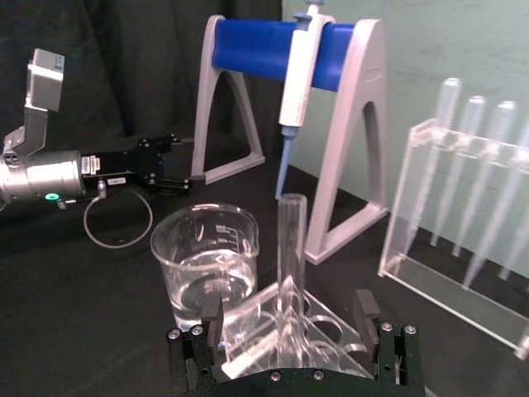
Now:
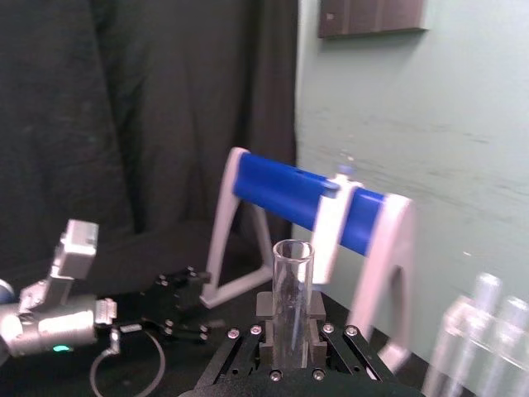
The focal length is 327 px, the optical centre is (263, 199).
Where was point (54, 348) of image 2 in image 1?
[46, 196]
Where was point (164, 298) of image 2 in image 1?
[147, 156]
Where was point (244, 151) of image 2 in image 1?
[222, 18]
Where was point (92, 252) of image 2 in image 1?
[61, 78]
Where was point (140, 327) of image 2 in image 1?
[124, 181]
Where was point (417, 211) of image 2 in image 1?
[407, 97]
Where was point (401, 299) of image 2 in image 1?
[376, 148]
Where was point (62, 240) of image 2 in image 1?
[28, 67]
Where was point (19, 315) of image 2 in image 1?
[5, 158]
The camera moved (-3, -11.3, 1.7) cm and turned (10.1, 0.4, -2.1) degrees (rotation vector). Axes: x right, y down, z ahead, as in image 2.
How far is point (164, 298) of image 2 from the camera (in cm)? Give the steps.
Match in image 1: (147, 156)
Lens distortion: small
With the camera's turn undone = (147, 156) rotated by (-10.1, -0.4, 2.1) degrees = (146, 210)
Parallax in y = 210 - 298 = -88 px
Pixels from centre = 210 - 199 = 11 px
Depth = (focal length × move down - pixels from centre × move ahead) / parallax = (327 × (-11.3) - 11 × 1.7) / (-88) = (-3695.1 - 18.7) / (-88) = -3713.8 / (-88) = 42.2 cm
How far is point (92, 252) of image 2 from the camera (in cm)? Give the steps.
Match in image 1: (61, 78)
Lens distortion: small
With the camera's turn undone = (61, 78) rotated by (-10.1, -0.4, 2.1) degrees = (71, 133)
Parallax in y = 133 - 252 = -119 px
Pixels from centre = 133 - 199 = -66 px
Depth = (focal length × move down - pixels from centre × move ahead) / parallax = (327 × (-11.3) - (-66) × 1.7) / (-119) = (-3695.1 - (-112.2)) / (-119) = -3582.9 / (-119) = 30.1 cm
